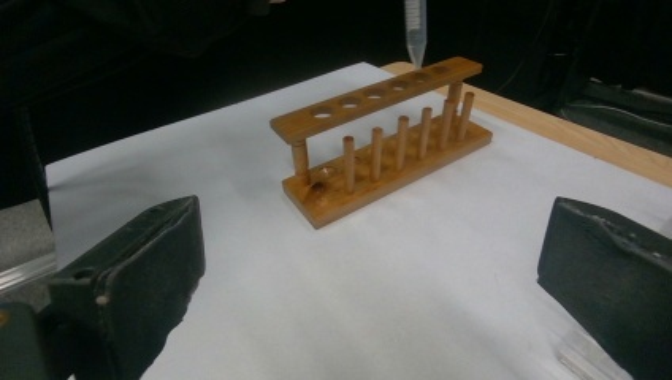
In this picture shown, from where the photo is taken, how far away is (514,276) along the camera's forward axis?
0.265 metres

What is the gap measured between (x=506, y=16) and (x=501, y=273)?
1.378 metres

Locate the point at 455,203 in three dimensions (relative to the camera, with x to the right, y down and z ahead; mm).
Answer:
(116, 14, 331)

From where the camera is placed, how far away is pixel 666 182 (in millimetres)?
365

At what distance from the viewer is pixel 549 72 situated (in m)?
1.476

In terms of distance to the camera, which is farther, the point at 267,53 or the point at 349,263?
the point at 267,53

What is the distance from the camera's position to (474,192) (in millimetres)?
342

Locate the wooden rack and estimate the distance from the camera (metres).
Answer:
[381, 143], 0.307 metres

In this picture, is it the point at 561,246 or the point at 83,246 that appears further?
the point at 83,246

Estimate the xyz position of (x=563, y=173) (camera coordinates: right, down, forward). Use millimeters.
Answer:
(237, -17, 356)

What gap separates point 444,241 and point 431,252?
0.69 inches

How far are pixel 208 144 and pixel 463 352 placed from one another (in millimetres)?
366

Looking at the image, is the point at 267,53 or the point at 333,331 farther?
the point at 267,53

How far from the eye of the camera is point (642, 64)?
1.674m

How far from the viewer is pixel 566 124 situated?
1.534ft

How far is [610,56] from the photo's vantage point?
1.737m

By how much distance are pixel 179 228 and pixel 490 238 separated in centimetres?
27.8

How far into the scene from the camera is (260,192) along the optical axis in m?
0.361
